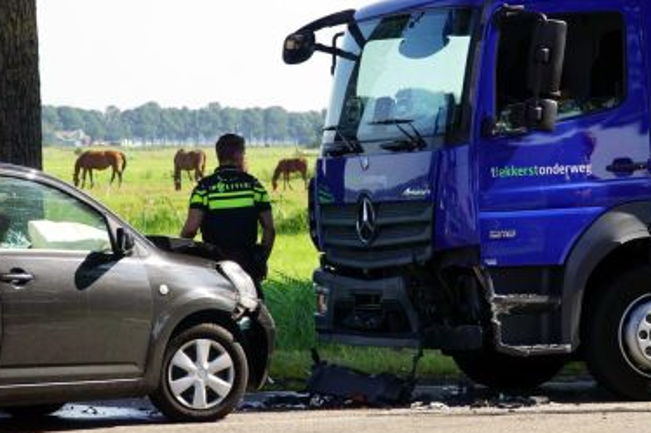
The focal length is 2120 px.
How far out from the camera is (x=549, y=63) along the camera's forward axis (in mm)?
12765

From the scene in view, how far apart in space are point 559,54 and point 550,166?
0.75m

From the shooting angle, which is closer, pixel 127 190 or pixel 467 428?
pixel 467 428

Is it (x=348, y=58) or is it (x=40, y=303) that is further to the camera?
(x=348, y=58)

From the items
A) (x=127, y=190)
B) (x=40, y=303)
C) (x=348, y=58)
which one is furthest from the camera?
(x=127, y=190)

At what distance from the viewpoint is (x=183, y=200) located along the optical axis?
50.0 meters

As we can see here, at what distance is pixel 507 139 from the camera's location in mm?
13022

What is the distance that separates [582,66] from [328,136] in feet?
6.23

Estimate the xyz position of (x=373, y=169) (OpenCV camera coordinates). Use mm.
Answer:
(305, -300, 13533)

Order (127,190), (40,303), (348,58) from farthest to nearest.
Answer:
(127,190), (348,58), (40,303)

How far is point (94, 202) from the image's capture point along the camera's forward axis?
1218 cm

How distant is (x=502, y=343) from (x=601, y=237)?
35.8 inches

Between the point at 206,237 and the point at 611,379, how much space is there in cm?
319

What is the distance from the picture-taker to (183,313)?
40.3 feet

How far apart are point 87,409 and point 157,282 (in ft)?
5.69

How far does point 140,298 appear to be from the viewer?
1211 cm

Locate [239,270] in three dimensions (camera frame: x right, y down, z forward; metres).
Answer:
(-0.52, 0.33, 12.91)

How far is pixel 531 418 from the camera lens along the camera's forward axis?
12420mm

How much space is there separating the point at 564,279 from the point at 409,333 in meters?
1.02

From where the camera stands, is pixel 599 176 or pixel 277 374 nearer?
pixel 599 176

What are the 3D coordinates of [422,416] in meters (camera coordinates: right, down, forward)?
(0.57, 1.19, 12.59)

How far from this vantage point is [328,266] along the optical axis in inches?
566

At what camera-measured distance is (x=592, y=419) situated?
12.2 metres
